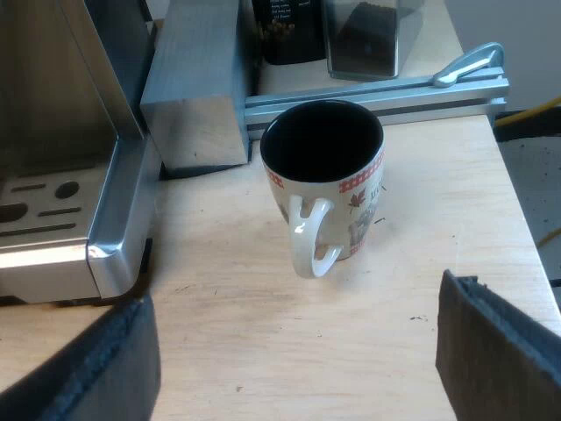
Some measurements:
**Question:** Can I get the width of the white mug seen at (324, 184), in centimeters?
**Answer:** Something like 7.5 cm.

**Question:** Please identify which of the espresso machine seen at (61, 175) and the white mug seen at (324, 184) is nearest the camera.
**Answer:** The white mug is closer to the camera.

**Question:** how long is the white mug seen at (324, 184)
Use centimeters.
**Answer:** Best guess, 11.7 cm.

